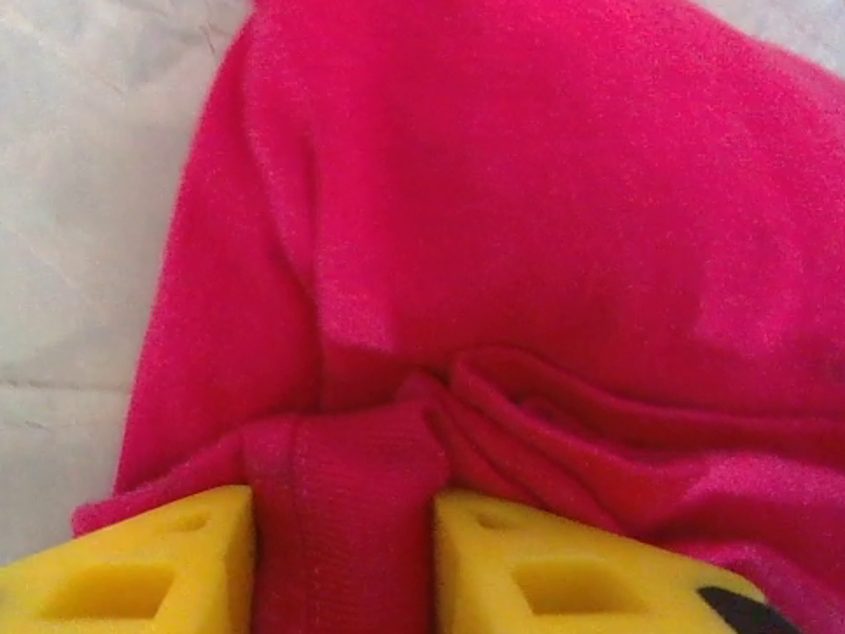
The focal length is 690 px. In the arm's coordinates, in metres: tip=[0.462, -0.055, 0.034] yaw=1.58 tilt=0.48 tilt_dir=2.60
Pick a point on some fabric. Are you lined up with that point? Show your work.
Fabric: pixel (534, 237)
Where the gripper would land: (342, 521)
Error right in the image ~ 0.030 m
Error up in the image ~ 0.039 m
Image right, in the arm's axes = (cos(yaw), sin(yaw)) = (cos(1.58), sin(1.58)) = (-0.009, 1.000)
Image up, in the arm's axes = (-sin(yaw), cos(yaw)) = (-1.000, -0.009)
Move = error right * image right + error up * image up = 0.030 * (-0.009, 1.000) + 0.039 * (-1.000, -0.009) = (-0.039, 0.030) m
Target = tip + move = (0.462, -0.055) + (-0.039, 0.030) = (0.423, -0.025) m
Length of the move = sqrt((-0.039)**2 + 0.030**2) = 0.049 m
Lined up (within 0.02 m)? 0.049 >= 0.02, so no
